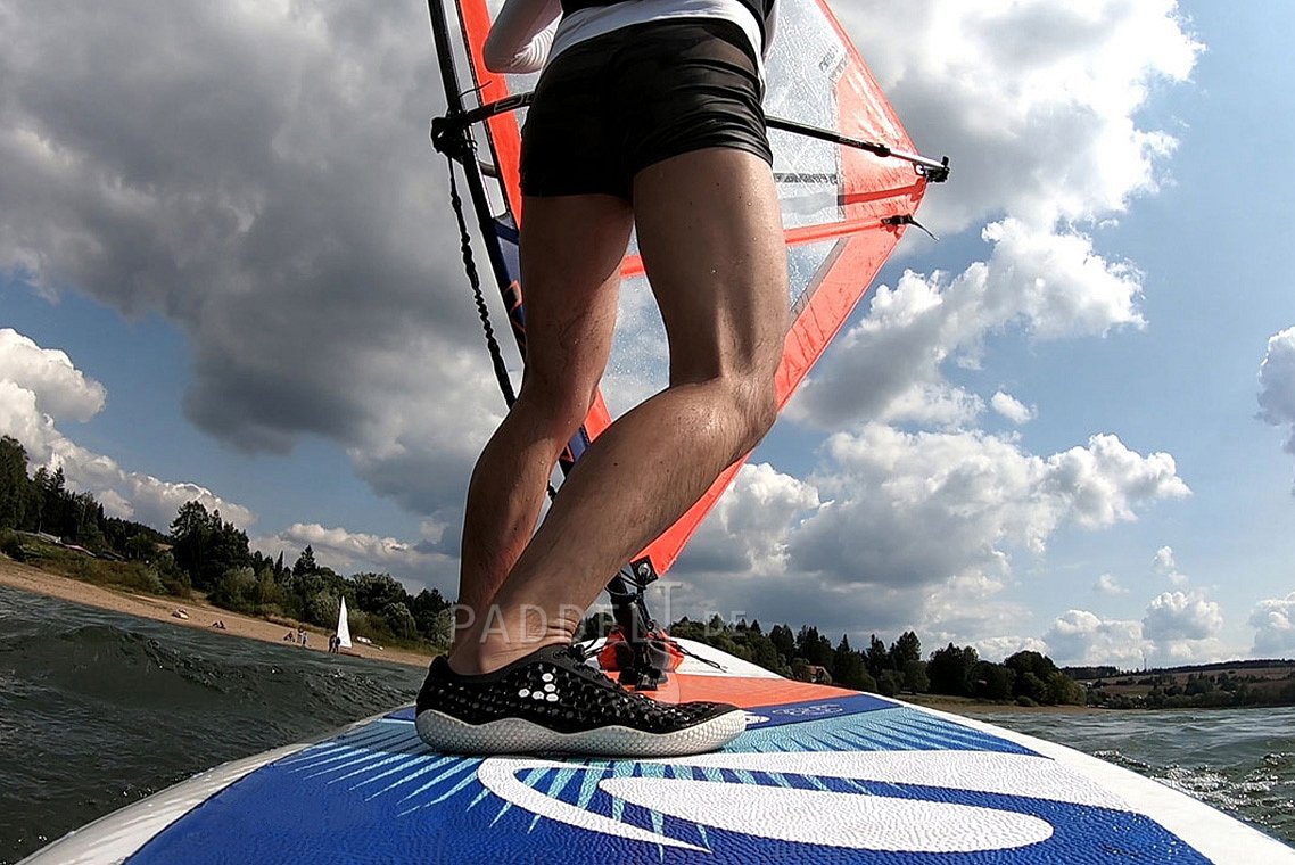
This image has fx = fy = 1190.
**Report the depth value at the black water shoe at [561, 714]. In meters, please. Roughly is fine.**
0.93 meters.

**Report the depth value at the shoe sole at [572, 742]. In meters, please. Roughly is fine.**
0.94 meters.

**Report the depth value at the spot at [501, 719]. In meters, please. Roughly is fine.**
0.93 meters.

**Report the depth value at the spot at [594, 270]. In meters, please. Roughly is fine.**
1.21 meters.

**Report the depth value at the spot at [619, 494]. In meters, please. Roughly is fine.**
0.92 meters.

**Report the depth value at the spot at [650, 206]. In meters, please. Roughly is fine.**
1.04 meters.

